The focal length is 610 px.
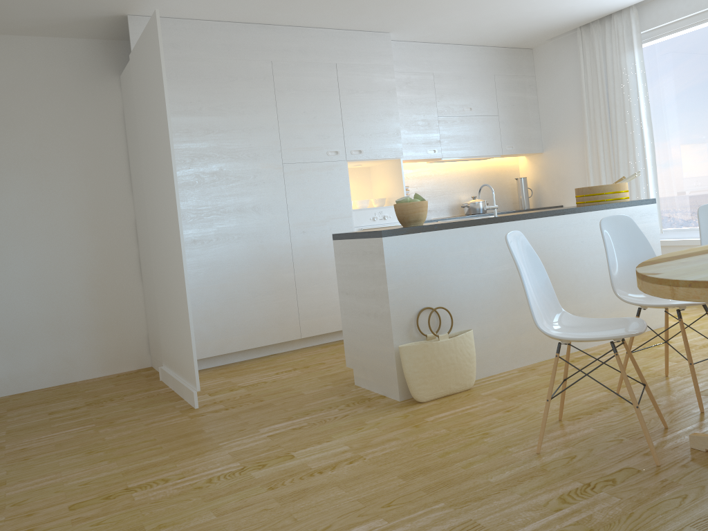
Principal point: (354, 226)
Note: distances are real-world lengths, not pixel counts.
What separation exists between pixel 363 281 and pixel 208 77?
7.32 ft

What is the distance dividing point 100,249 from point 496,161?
4.29 metres

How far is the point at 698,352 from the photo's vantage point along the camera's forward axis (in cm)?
373

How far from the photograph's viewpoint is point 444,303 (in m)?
3.55

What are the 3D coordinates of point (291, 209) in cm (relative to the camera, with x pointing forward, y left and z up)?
(507, 52, 15)

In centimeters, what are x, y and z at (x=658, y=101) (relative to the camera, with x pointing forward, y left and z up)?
(563, -280, 116)

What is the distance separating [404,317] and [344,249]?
0.61 m

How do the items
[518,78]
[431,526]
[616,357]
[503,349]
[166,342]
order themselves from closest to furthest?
[431,526] < [616,357] < [503,349] < [166,342] < [518,78]

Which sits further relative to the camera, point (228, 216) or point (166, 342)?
point (228, 216)

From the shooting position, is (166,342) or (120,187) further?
(120,187)

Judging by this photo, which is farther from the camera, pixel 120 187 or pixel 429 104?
pixel 429 104

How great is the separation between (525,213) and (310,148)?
6.52 feet

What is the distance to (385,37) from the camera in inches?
220

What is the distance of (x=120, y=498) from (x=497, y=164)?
547 centimetres

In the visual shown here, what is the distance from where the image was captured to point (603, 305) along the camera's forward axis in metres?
4.21

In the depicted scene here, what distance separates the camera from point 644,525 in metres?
1.86

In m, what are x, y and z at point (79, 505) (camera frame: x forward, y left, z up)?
(2.45, 1.10, -1.12)

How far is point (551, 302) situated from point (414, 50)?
3845mm

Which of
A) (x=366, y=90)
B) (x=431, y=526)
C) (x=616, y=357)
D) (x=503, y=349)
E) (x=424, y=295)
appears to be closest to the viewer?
(x=431, y=526)

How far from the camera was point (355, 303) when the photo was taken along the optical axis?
372cm

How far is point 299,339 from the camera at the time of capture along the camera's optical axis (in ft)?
16.9

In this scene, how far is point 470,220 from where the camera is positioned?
145 inches

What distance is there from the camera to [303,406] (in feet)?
11.4
